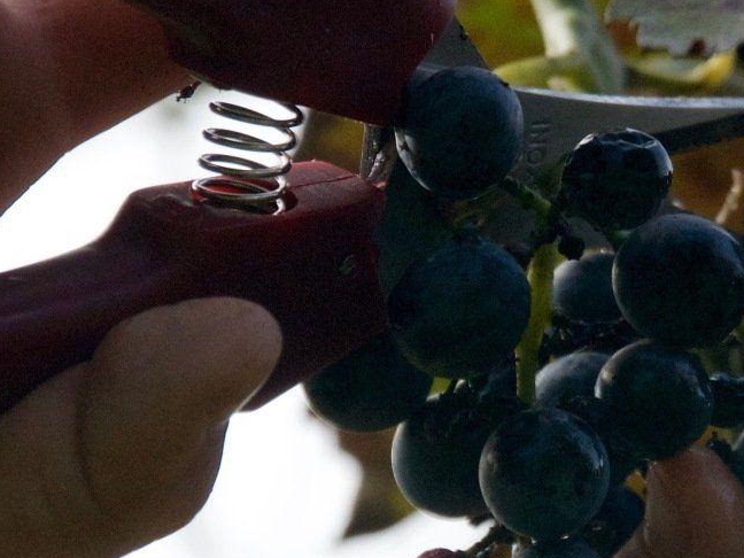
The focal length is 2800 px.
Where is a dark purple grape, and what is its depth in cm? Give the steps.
Position in the image: (460, 309)
Edge pixels: (405, 356), (513, 261)
Span in pixels = sqrt((513 - 405)^2 + (356 - 261)^2) = 144 px
True span ≈ 1.5 cm
Depth = focal length * true span / span in pixels = 2800 * 1.5 / 144 = 29.2 cm
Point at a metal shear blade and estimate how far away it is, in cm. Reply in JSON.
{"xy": [597, 117], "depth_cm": 32.3}
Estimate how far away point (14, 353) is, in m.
0.29
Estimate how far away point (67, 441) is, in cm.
29.4
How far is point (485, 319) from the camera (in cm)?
29.3
